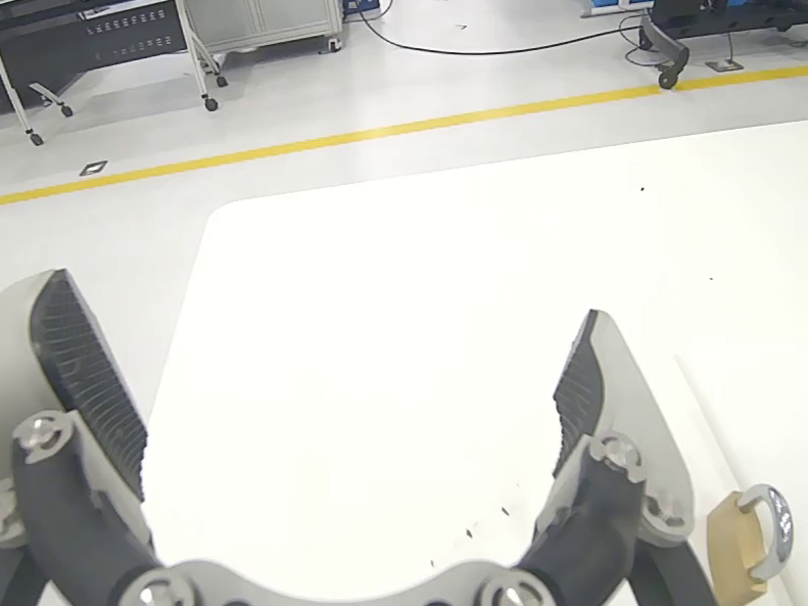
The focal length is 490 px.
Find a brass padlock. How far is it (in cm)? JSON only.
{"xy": [746, 559], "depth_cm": 20.2}
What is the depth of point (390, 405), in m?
0.32
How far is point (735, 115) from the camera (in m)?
1.72
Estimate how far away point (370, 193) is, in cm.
48.7
